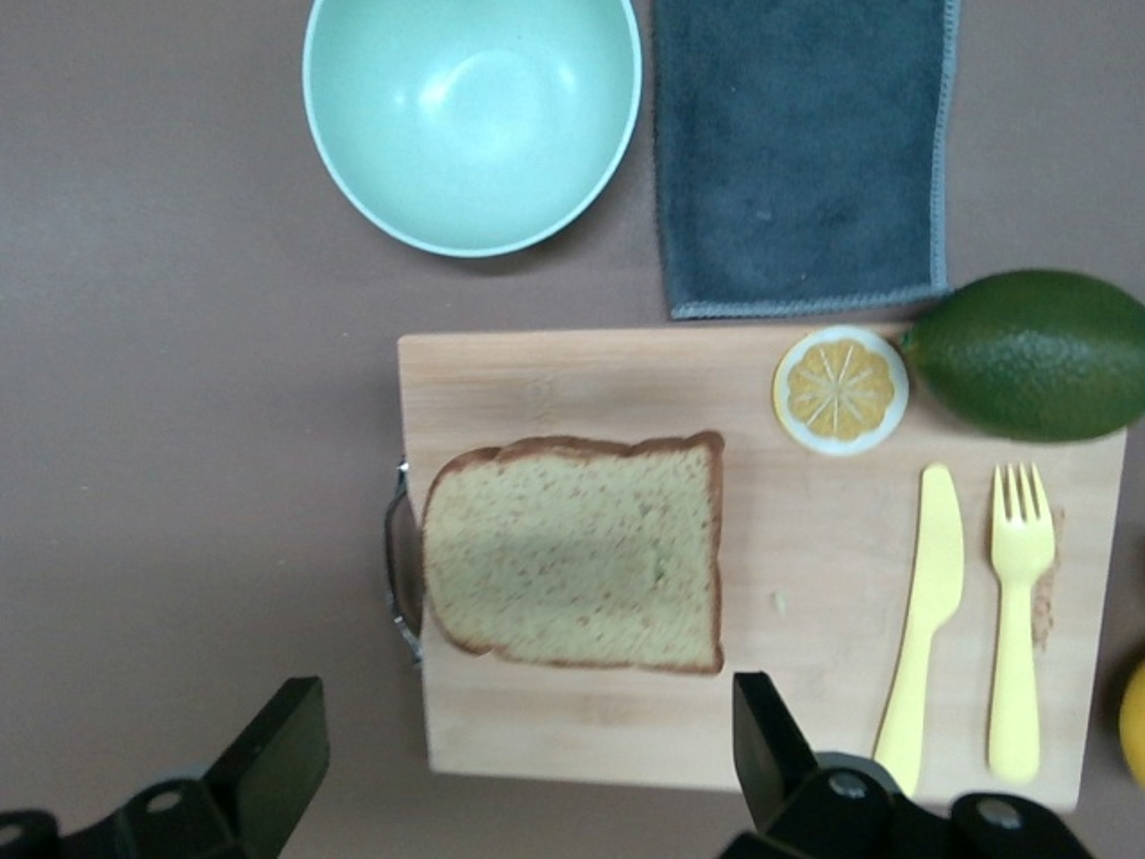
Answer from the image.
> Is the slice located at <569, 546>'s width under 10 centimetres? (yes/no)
No.
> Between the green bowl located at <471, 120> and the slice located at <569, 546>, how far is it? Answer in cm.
19.8 centimetres.
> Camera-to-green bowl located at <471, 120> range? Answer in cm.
30.9 centimetres.
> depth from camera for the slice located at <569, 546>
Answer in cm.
32.4 centimetres.
